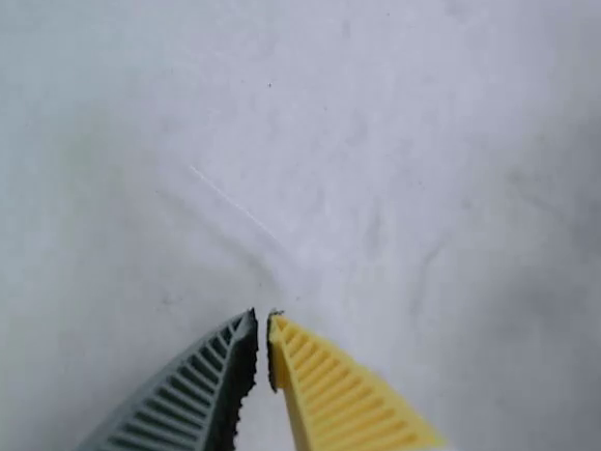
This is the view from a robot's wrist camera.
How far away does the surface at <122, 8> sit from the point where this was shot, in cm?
23.0 cm
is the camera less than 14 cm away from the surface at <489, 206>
No
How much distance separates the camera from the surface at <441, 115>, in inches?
7.9 in
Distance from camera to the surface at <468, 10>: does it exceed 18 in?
No
